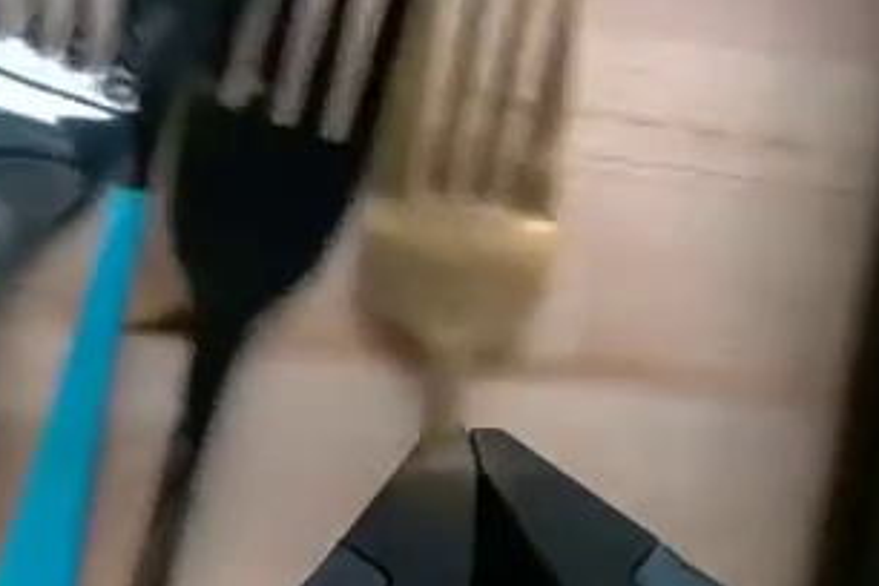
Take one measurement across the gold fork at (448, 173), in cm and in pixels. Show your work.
Real span ≈ 2.4 cm
Edges: (376, 166), (559, 185)
Span in pixels = √((559 - 376)² + (185 - 166)²) = 184 px
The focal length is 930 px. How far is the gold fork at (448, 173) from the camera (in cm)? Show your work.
Depth = focal length · real span / span in pixels = 930 · 2.4 / 184 = 12.1 cm
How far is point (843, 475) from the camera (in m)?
0.132
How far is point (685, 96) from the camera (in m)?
0.122
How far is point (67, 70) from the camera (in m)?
0.111
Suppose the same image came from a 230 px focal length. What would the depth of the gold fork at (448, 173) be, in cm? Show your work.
Depth = focal length · real span / span in pixels = 230 · 2.4 / 184 = 3.0 cm
